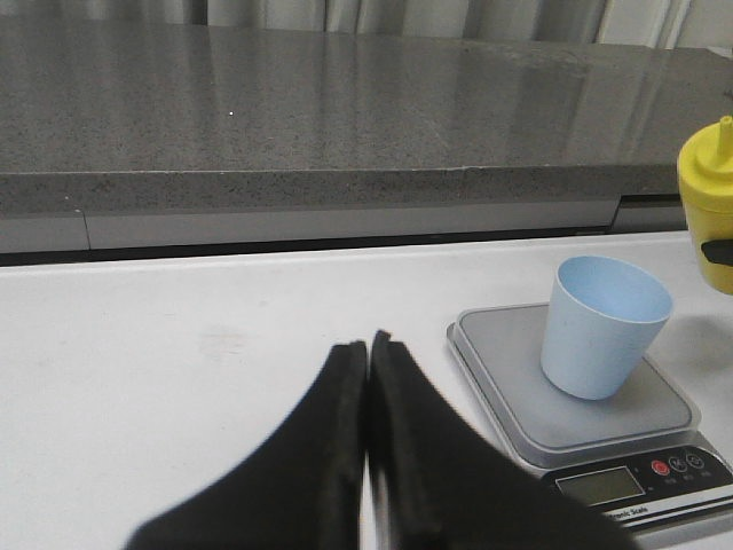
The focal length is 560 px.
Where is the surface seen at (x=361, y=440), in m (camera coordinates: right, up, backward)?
(-0.001, -0.032, -0.096)

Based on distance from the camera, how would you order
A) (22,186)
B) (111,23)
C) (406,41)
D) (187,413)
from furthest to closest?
(406,41)
(111,23)
(22,186)
(187,413)

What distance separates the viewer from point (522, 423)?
0.39 meters

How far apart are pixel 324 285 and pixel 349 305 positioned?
0.129 ft

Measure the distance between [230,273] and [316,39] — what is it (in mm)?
605

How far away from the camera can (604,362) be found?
378 mm

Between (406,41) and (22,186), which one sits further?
(406,41)

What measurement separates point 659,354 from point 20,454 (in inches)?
19.93

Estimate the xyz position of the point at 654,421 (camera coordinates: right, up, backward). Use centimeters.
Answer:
(20.0, -12.0, -39.5)

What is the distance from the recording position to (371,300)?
54.1 centimetres

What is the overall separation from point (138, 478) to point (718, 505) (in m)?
0.37

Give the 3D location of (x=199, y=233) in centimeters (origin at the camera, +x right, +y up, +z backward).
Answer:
(-17.0, 1.7, -57.1)

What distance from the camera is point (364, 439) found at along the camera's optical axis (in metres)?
0.10

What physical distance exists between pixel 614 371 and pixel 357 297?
242mm

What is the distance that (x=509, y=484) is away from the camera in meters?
0.07

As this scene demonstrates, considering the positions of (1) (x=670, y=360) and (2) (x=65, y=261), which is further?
(2) (x=65, y=261)

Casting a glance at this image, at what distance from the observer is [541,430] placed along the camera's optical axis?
1.248 ft

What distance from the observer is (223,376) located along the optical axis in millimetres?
442

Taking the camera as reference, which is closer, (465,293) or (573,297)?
(573,297)

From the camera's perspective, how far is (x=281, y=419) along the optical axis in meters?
0.41

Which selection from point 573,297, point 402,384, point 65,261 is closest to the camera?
point 402,384

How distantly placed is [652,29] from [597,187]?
78.0 centimetres

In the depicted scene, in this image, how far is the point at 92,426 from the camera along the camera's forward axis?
15.45 inches
